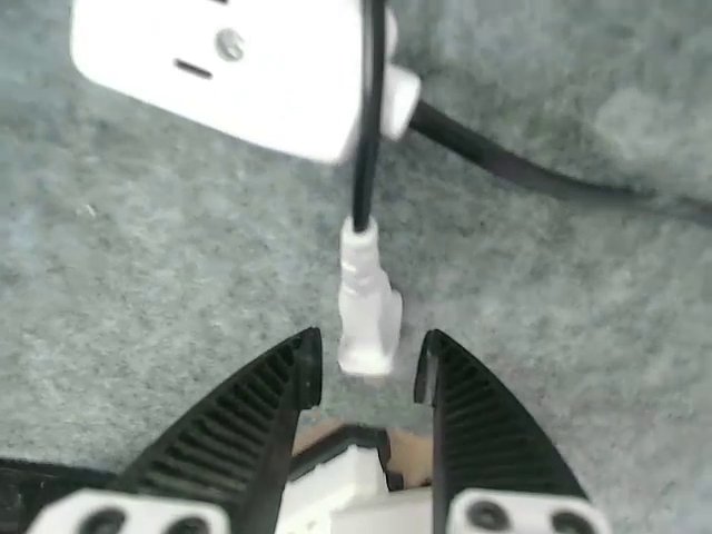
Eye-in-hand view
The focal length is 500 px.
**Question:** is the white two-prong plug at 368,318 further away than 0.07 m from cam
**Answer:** yes

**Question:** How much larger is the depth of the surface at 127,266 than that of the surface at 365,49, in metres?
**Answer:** about 0.047 m

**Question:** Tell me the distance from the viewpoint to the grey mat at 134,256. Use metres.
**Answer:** about 0.127 m

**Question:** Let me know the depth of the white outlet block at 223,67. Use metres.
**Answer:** about 0.082 m

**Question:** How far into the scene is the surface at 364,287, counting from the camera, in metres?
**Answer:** about 0.115 m

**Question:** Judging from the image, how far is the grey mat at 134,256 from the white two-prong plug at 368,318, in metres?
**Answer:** about 0.062 m

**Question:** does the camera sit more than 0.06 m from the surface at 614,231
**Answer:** yes

